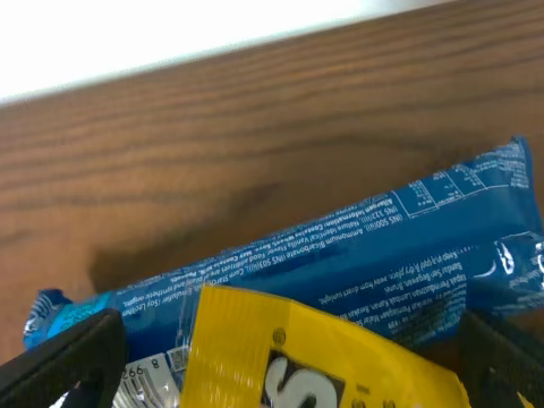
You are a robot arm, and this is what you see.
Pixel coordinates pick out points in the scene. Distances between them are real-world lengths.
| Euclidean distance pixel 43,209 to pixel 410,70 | 16.4cm |
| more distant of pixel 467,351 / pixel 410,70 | pixel 410,70 |
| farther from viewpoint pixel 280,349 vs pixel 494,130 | pixel 494,130 |
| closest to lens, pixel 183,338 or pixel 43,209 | pixel 183,338 |
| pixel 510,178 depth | 9.4cm |
